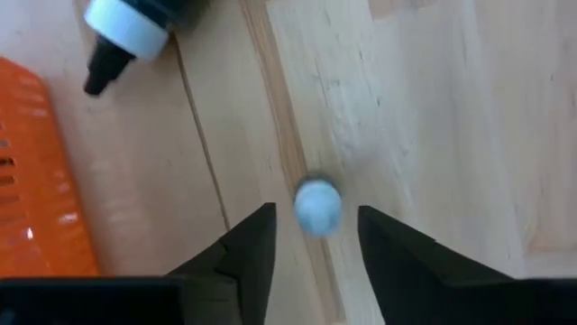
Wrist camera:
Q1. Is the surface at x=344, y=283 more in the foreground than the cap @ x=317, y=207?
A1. no

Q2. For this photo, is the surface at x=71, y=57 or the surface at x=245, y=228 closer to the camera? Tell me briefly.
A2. That would be the surface at x=245, y=228.

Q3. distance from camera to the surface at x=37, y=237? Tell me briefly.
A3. Maybe 11.0 cm.

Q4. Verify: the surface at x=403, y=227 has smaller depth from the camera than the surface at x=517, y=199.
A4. yes

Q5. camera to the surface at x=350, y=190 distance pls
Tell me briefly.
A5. The surface at x=350, y=190 sits about 12.6 cm away.

